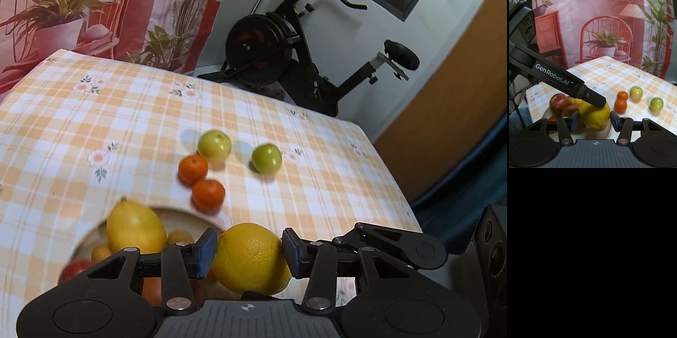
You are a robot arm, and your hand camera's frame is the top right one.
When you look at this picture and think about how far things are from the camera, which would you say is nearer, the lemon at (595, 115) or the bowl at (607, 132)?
lemon
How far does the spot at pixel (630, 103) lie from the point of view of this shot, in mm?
293
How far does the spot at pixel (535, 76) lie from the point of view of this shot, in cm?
7
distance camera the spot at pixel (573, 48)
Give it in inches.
27
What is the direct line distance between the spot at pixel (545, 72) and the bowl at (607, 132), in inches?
7
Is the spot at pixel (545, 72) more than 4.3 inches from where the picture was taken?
No.
